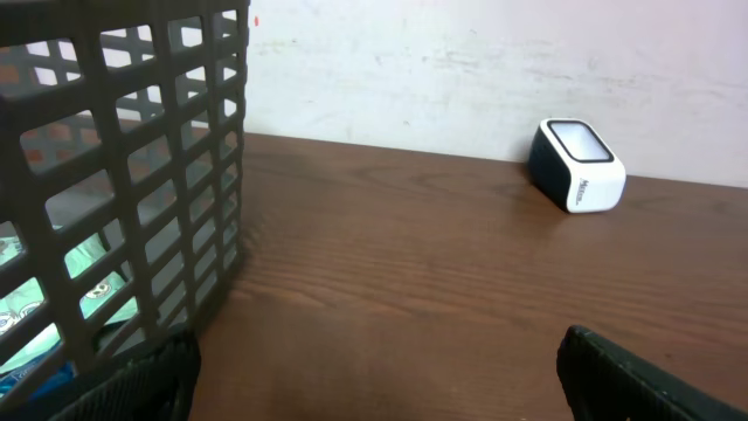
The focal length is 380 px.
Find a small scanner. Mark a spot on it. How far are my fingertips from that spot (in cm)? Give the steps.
Where the fingertips would meet: pixel (372, 345), depth ≈ 9.5 cm
Small scanner: pixel (575, 166), depth ≈ 46.7 cm
Ahead = object depth - fingertip depth = 46.7 - 9.5 = 37.2 cm
Right of the fingertips ≈ 24.7 cm
Down from the fingertips ≈ -8.9 cm
Total distance = sqrt(ahead^2 + right^2 + down^2) = sqrt(37.2^2 + 24.7^2 + (-8.9)^2) = 45.5 cm
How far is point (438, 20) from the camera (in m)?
0.52
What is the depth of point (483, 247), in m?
0.41
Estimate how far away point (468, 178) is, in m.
0.55
